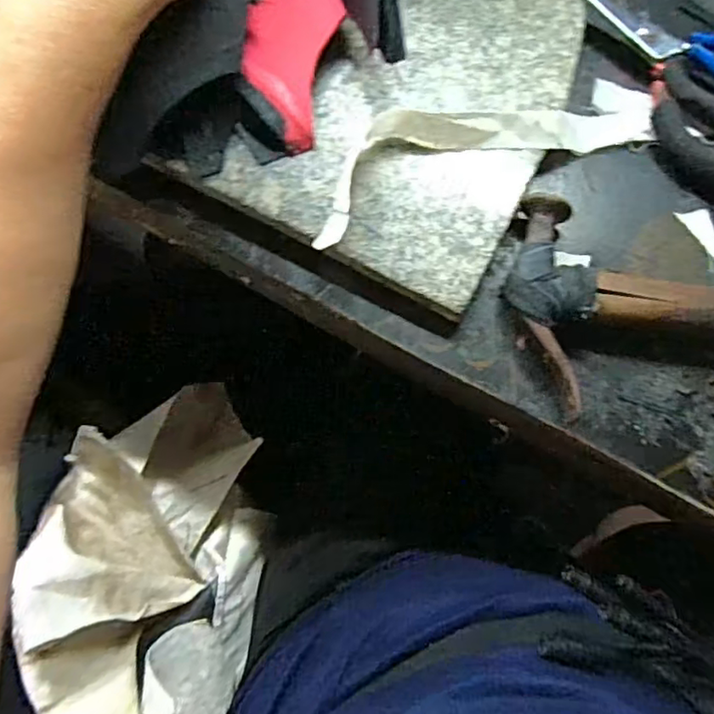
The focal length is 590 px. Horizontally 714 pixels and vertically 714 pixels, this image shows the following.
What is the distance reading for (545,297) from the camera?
0.30 metres

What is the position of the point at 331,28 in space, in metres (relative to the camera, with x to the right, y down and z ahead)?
(-0.013, -0.193, 0.323)

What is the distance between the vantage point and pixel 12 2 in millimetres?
236

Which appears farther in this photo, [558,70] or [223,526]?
[223,526]

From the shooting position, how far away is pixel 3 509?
0.26 m

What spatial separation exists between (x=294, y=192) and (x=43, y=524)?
0.34m

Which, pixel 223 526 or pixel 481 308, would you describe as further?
pixel 223 526

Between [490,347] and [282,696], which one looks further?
[282,696]

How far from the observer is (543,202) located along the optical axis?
0.32m

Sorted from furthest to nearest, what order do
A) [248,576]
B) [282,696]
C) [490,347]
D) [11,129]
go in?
[248,576] → [282,696] → [490,347] → [11,129]

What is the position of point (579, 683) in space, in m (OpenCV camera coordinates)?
(0.114, 0.161, 0.311)

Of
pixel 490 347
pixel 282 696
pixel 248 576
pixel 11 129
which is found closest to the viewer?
pixel 11 129

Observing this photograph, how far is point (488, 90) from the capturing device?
33.4cm

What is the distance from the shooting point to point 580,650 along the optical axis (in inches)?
12.43

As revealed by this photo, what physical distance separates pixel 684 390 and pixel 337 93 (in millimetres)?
261

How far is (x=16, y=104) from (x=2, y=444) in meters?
0.14

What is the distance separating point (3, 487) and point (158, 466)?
0.30m

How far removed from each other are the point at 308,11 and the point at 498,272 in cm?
18.5

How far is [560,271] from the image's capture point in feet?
1.00

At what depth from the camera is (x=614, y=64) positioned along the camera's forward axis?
1.154 ft

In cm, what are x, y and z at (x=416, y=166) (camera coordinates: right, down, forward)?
(3.6, -11.3, 32.8)

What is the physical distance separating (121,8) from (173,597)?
1.438 feet

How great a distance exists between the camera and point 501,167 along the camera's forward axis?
0.32 m
